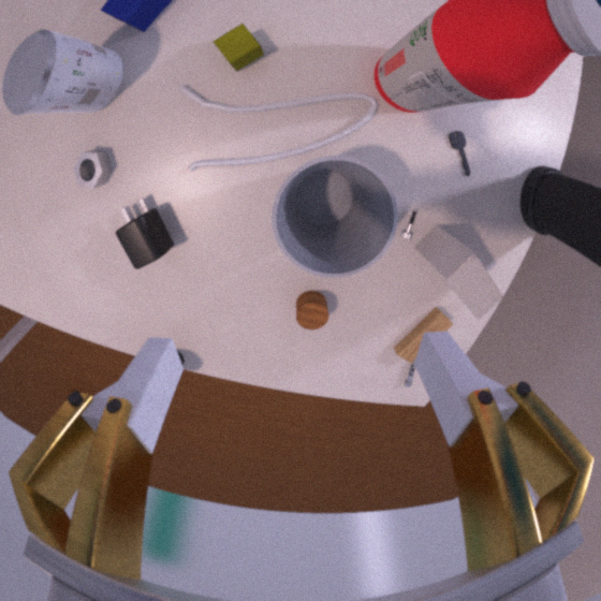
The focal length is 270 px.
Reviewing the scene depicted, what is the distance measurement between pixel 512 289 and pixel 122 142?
75.4 centimetres

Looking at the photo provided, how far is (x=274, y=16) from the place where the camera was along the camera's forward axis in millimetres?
154

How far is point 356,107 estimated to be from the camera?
207 mm

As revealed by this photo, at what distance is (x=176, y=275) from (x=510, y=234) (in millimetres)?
413

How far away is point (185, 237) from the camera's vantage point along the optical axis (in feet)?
0.889

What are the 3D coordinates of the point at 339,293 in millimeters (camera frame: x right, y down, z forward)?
(45, -8, 311)

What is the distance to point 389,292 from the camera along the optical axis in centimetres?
31.1

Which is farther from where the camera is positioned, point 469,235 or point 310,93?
point 469,235

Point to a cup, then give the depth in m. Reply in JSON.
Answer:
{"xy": [335, 216], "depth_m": 0.260}

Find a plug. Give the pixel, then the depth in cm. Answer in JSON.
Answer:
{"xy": [144, 236], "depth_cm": 22.6}

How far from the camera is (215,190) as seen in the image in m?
0.247

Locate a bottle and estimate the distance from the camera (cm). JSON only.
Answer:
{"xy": [473, 71], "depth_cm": 8.0}

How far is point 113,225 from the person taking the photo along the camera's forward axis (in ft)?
0.845

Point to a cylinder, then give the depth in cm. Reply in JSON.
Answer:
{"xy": [311, 310], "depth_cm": 29.1}

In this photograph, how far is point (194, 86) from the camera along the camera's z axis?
0.189 m

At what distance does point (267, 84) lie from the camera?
0.636 feet

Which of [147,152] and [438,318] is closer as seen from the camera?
[147,152]

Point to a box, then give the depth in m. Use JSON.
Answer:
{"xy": [459, 270], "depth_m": 0.209}

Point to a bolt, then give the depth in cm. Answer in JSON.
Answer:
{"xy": [409, 226], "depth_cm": 26.1}

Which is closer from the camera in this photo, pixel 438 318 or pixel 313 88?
pixel 313 88

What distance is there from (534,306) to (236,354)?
0.591 meters

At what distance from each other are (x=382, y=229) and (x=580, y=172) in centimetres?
57.3

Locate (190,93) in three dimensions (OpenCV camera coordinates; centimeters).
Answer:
(-10.1, -19.0, 18.8)
